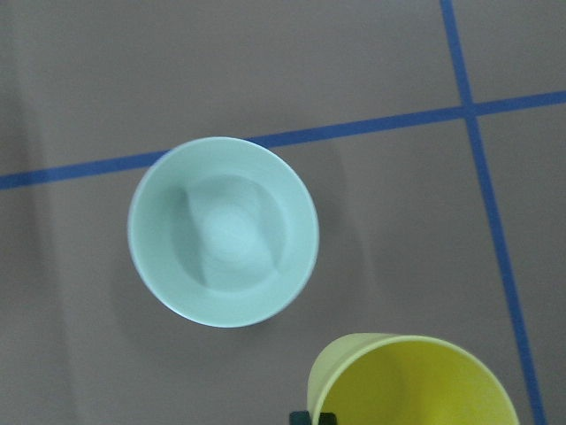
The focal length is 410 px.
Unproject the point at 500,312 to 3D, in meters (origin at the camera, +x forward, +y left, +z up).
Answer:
(0.315, -0.167, -0.075)

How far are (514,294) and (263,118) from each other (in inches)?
9.25

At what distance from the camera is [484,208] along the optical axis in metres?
0.319

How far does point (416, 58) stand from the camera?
1.055 feet

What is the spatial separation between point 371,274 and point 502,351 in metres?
0.117

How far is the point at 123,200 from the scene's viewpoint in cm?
29.9

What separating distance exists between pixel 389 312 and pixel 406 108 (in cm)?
15.6

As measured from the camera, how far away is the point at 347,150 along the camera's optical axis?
313mm

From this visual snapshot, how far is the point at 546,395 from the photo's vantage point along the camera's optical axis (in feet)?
1.025

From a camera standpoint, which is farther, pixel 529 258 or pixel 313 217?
pixel 529 258

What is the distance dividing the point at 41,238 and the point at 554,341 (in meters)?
0.391

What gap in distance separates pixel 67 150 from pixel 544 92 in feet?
1.215

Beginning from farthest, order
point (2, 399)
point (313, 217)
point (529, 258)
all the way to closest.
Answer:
1. point (529, 258)
2. point (2, 399)
3. point (313, 217)

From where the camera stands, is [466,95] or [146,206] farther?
[466,95]

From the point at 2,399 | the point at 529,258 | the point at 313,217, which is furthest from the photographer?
the point at 529,258

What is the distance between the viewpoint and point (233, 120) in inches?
12.13

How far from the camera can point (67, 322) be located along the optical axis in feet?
0.953

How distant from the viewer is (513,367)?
312mm

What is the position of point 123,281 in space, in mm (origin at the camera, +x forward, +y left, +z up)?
(296, 115, -47)

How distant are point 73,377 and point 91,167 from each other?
0.489ft

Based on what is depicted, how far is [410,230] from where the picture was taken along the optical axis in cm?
31.4

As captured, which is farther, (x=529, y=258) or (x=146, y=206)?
(x=529, y=258)

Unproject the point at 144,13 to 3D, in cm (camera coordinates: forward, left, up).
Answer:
(30.6, 10.4, 15.0)
